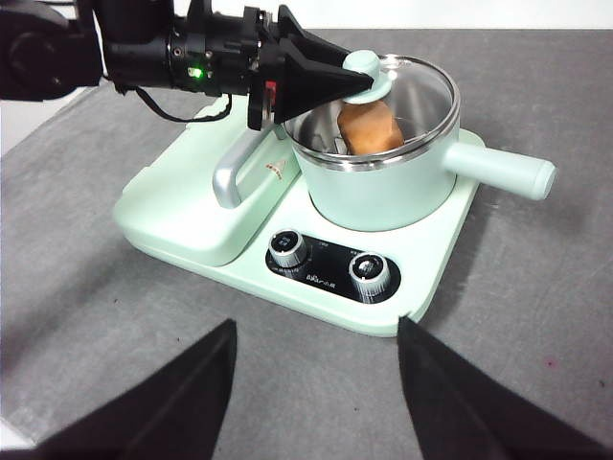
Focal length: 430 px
**Question:** Report the depth value at the spot at (437,358).
**Answer:** 9.4 cm

**Question:** I wonder if the spot at (507,146) is further away from the camera than the spot at (379,77). Yes or no?
**Answer:** yes

**Question:** does the spot at (11,165) sit further than 160 cm away from the lens
Yes or no?
**Answer:** no

**Question:** quick q: the spot at (503,158) under 20 cm from the cam? Yes or no?
**Answer:** no

